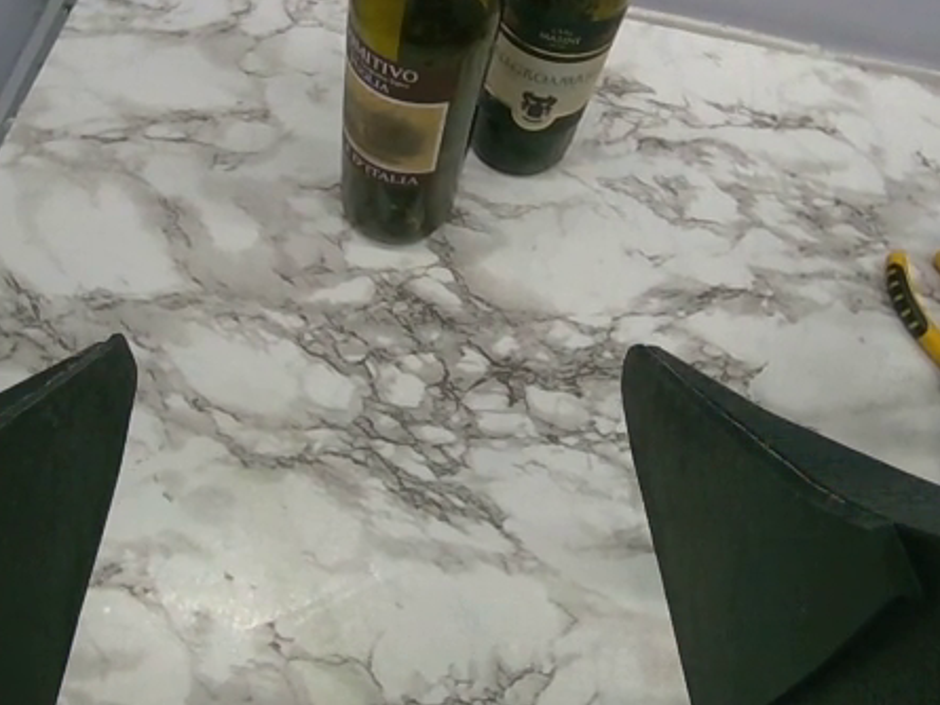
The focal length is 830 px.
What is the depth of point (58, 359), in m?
0.477
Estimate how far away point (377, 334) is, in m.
0.504
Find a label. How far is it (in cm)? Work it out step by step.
Pixel: (396, 106)
Opposite edges: (344, 101), (445, 124)
Span in the image = sqrt((445 - 344)**2 + (124 - 101)**2) = 104 px
Physical span ~ 5.6 cm
Depth = focal length * physical span / span in the image = 830 * 5.6 / 104 = 44.7 cm
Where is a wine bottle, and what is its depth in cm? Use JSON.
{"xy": [423, 17], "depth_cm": 37.2}
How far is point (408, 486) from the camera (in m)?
0.461
